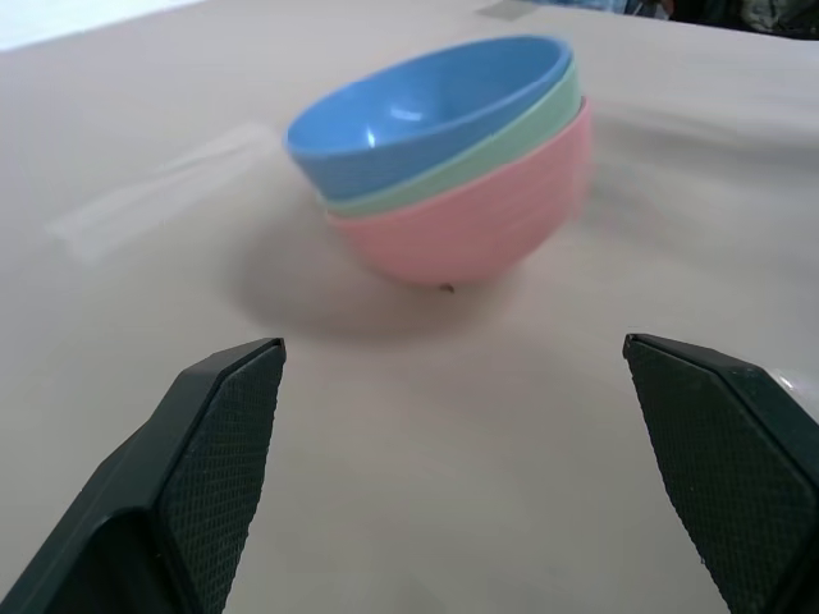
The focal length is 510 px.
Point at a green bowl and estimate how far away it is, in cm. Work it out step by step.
Pixel: (556, 109)
Opposite edges: (355, 217), (580, 89)
Apparent size = sqrt((580 - 355)^2 + (217 - 89)^2) = 259 px
Actual size: about 11.0 cm
Depth = focal length * actual size / apparent size = 510 * 11.0 / 259 = 21.7 cm
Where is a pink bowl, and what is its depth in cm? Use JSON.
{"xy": [465, 236], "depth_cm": 21.1}
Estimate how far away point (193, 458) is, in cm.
6.3
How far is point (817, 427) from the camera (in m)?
0.064
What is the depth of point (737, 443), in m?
0.069
